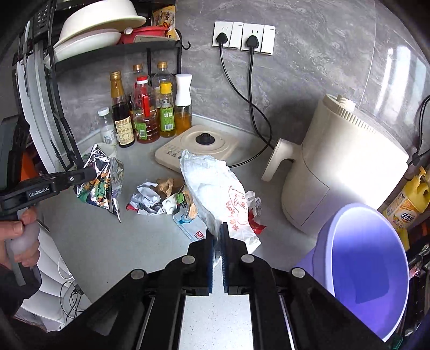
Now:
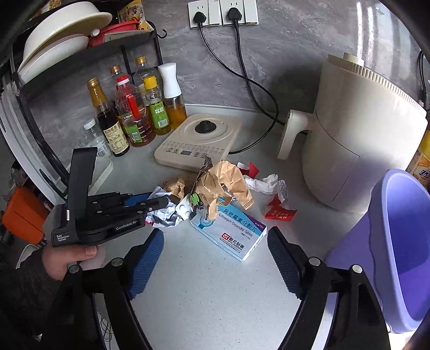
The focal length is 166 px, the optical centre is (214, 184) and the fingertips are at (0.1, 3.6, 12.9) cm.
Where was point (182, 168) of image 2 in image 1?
[177, 171]
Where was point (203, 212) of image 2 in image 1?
[185, 211]
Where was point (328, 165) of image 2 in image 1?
[301, 192]
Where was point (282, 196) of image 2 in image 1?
[255, 211]
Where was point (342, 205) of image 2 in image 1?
[311, 231]
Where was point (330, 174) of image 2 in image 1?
[303, 201]
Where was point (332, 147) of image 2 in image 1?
[307, 177]
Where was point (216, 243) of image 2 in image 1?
[190, 238]
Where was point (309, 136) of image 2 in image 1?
[293, 165]
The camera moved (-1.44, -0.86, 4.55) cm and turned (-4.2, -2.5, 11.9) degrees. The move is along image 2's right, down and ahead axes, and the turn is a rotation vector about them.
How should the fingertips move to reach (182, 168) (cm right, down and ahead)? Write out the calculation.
In image 1: (177, 171)
Lens distortion: small
Corrected for the turn = (177, 171) rotated by (4.2, 2.5, -11.9) degrees = (181, 166)
Disparity in y = 166 - 168 = -2 px, too small to triangulate
Estimated depth: about 34.9 cm
Right of the camera: about -6.9 cm
Down from the camera: about -3.5 cm
From the fingertips = (right, down, depth) - fingertips = (-6.9, -3.5, 34.9) - (0.1, 3.6, 12.9) = (-7.0, -7.1, 22.0) cm
If I closed now, would that point be between the fingertips? no
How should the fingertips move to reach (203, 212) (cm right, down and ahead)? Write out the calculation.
In image 1: (185, 211)
Lens distortion: too large to triangulate
Estimated depth: about 24.9 cm
Right of the camera = (x - centre x) * depth / focal length = (203 - 214) * 24.9 / 166 = -1.6 cm
Down from the camera = (y - centre y) * depth / focal length = (212 - 184) * 24.9 / 166 = 4.2 cm
From the fingertips = (right, down, depth) - fingertips = (-1.6, 4.2, 24.9) - (0.1, 3.6, 12.9) = (-1.7, 0.6, 12.0) cm
If I closed now, would that point be between the fingertips? no
